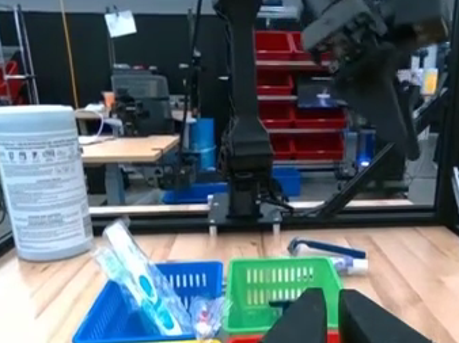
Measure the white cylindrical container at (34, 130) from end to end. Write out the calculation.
Physical span ≈ 21.3 cm
Edges: (29, 105), (55, 259)
Span in pixels = √((55 - 29)² + (259 - 105)²) = 156 px
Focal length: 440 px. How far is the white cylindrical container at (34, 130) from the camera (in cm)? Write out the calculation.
Distance = focal length · physical span / span in pixels = 440 · 21.3 / 156 = 60.1 cm
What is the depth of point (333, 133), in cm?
405.0
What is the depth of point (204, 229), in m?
0.76
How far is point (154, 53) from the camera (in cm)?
397.4
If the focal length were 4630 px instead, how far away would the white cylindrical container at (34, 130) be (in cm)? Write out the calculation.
Distance = focal length · physical span / span in pixels = 4630 · 21.3 / 156 = 632.2 cm
